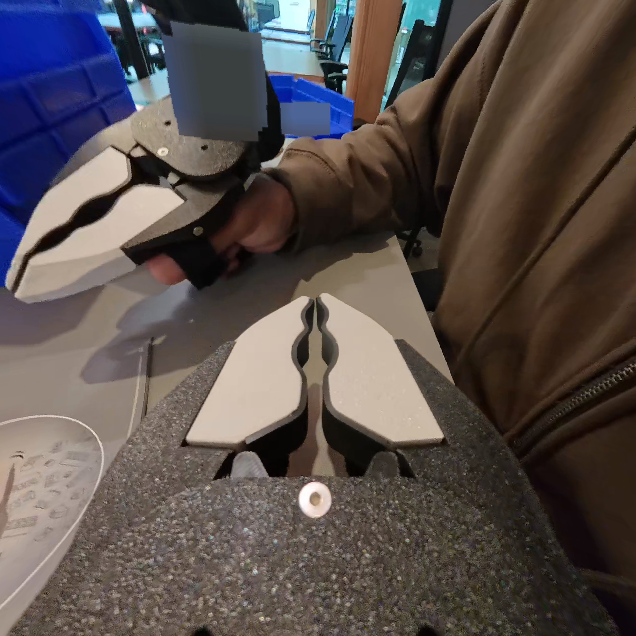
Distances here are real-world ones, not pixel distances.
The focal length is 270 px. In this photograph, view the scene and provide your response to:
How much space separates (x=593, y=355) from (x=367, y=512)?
151mm

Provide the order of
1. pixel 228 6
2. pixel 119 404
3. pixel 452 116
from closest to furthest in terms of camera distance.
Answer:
pixel 228 6 < pixel 119 404 < pixel 452 116

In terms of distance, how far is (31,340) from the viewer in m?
0.191

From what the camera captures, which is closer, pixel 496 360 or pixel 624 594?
pixel 624 594

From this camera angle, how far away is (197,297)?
0.760ft

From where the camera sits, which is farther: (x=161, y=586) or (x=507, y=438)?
(x=507, y=438)

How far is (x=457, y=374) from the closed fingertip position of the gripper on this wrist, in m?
0.145

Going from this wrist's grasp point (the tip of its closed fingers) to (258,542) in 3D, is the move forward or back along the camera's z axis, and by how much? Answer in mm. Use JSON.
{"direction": "back", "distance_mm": 99}

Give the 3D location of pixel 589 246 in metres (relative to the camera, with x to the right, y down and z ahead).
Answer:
(0.133, -0.035, 0.131)

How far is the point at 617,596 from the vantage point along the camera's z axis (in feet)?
0.403

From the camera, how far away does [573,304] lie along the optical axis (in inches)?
5.49

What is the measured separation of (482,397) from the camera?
0.198 meters

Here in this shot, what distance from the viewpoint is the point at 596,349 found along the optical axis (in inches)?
5.11

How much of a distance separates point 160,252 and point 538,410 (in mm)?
231

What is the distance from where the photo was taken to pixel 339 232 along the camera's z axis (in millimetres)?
275

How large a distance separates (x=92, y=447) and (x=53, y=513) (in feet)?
0.116

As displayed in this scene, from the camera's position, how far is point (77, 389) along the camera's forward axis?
170 millimetres

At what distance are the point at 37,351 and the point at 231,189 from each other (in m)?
0.178

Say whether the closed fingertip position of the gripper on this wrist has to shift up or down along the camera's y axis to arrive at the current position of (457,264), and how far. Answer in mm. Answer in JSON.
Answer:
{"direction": "up", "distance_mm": 33}

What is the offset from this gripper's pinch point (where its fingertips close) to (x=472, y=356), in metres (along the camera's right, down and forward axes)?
(0.117, 0.039, 0.057)

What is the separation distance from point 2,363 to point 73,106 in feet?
0.648

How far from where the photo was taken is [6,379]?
17.1 centimetres

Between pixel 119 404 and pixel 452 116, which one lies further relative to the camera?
pixel 452 116

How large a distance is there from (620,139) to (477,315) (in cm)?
11.1

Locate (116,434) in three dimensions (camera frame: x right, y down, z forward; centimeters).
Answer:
(-11.7, 6.7, 15.4)

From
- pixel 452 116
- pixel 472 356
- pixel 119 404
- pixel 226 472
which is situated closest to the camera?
pixel 226 472

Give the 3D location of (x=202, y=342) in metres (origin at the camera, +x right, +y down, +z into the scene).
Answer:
(-0.088, 0.018, 0.202)
